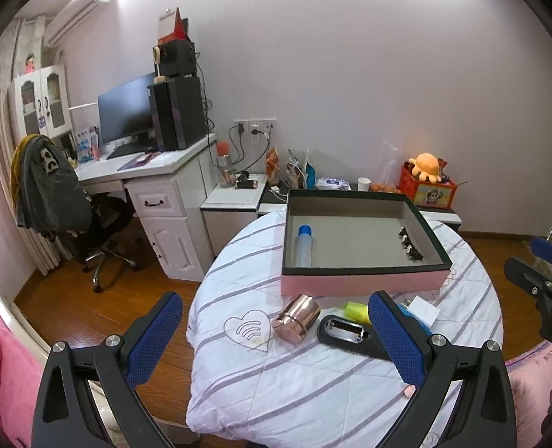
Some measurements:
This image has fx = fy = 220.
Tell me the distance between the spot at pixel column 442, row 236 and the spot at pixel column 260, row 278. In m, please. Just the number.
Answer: 0.414
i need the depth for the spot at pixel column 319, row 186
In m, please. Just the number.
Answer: 1.252
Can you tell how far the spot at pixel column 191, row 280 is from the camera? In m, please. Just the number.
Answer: 1.235
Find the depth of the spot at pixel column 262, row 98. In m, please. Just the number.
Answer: 1.111
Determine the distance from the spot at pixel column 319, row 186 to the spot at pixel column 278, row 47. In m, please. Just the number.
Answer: 0.835
